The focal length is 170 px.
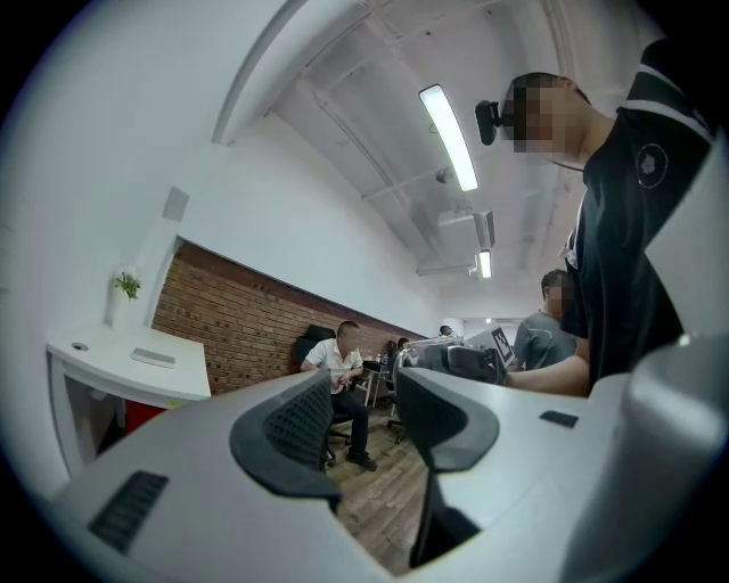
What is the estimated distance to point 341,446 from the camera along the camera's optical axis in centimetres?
126.0

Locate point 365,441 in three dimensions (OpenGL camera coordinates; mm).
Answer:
(0, -1258, -1153)

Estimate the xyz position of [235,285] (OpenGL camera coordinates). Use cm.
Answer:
(-108.7, 3.7, -124.4)

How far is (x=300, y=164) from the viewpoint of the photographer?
61.85 inches

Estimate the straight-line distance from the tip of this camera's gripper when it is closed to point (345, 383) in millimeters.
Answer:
1473

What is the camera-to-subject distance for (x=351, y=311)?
7.629 ft

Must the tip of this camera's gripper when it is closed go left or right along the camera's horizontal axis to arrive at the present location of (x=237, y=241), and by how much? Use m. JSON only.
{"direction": "left", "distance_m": 1.017}

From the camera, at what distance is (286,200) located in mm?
1480

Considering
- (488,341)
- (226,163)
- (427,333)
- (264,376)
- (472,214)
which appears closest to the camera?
(488,341)

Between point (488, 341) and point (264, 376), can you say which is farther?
point (264, 376)

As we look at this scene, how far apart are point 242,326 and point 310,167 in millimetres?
1797

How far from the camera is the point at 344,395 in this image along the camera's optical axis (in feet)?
4.404

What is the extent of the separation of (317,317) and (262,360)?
28.77 inches

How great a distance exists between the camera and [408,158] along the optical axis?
1.857 meters

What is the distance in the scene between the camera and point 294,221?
155.3cm

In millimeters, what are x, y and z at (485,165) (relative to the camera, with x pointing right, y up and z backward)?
(1560, 1607, -1668)

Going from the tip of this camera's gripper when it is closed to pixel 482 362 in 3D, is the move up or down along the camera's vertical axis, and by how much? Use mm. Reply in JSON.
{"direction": "down", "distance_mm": 47}

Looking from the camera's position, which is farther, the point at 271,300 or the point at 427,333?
the point at 427,333

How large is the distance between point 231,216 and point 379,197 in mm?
1959

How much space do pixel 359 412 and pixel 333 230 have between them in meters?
1.863

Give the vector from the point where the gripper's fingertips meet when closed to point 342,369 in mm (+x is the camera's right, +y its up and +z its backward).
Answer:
(-203, -633, -1279)

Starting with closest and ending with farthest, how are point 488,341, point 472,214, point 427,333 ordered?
point 488,341, point 472,214, point 427,333

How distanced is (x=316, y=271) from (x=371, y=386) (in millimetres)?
1854

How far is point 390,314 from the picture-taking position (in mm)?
2825

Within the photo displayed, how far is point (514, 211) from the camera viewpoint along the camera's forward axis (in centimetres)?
216.9

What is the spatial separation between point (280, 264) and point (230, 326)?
683 millimetres

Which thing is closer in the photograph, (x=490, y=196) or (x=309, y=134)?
(x=309, y=134)
